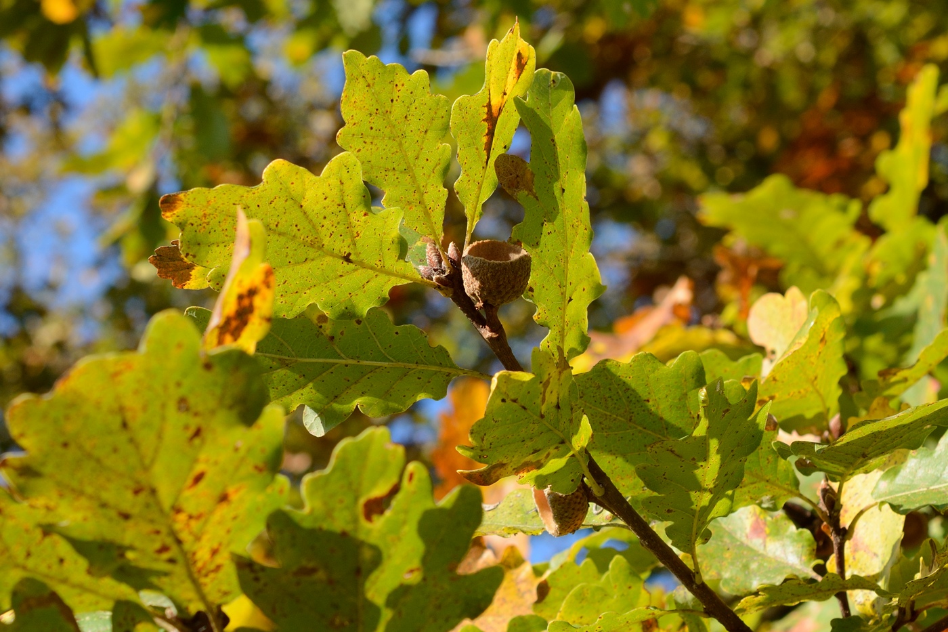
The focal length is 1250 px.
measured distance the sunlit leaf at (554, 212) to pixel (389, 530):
9cm
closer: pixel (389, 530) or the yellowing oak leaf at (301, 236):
pixel (389, 530)
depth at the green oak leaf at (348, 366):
31cm
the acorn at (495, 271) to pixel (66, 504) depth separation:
5cm
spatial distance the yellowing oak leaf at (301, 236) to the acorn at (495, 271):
5cm
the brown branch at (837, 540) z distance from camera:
34cm
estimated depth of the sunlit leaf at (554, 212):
29cm
